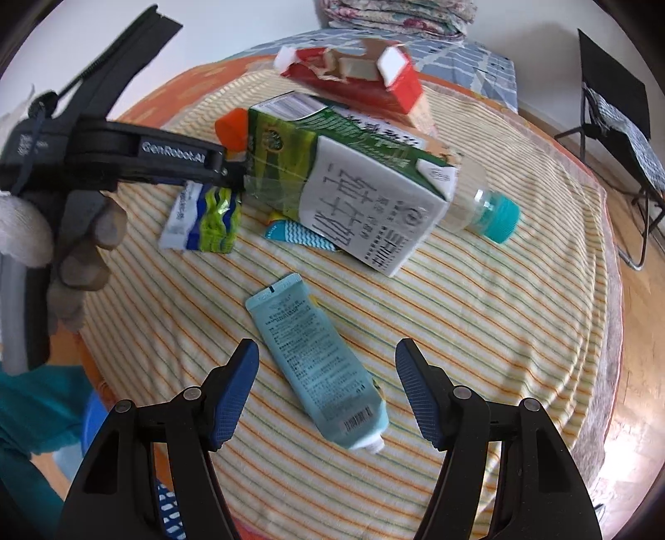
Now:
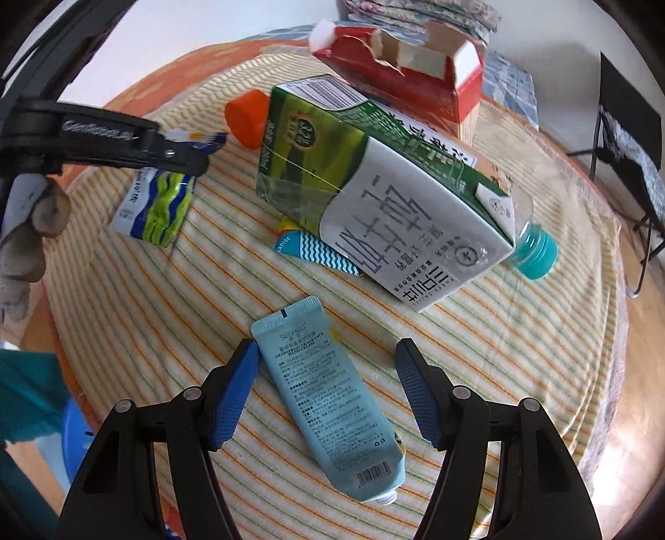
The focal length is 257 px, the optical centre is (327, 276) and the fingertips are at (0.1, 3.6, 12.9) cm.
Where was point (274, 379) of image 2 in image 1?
[265, 341]
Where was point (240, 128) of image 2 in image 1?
[230, 141]
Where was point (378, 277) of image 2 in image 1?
[350, 249]
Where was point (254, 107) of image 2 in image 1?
[240, 123]
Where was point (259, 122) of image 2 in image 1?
[244, 135]
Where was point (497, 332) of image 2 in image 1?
[471, 293]
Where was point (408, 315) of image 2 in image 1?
[382, 281]
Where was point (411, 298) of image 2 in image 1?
[379, 264]
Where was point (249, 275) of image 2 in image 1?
[246, 260]
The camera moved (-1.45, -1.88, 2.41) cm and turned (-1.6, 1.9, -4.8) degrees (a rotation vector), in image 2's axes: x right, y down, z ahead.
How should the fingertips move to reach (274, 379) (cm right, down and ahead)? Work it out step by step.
Match in image 1: (265, 341)
Lens distortion: too large to triangulate
Estimated depth ~ 11.0 cm
Right of the camera ~ -2.5 cm
Down from the camera ~ 4.8 cm
Offset = (right, down, depth) - fingertips = (-2.5, 4.8, 11.0) - (0.1, 3.6, 12.9) = (-2.6, 1.2, -1.9) cm
Between the fingers? maybe
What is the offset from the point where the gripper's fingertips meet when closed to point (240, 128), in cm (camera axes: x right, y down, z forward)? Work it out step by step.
Match in image 1: (230, 141)
Lens distortion: too large to triangulate
Estimated depth ~ 16.4 cm
Right of the camera ~ -6.6 cm
Down from the camera ~ -11.3 cm
Offset = (right, down, depth) - fingertips = (-6.6, -11.3, 16.4) - (0.1, 3.6, 12.9) = (-6.7, -14.9, 3.5) cm
Between the fingers? no
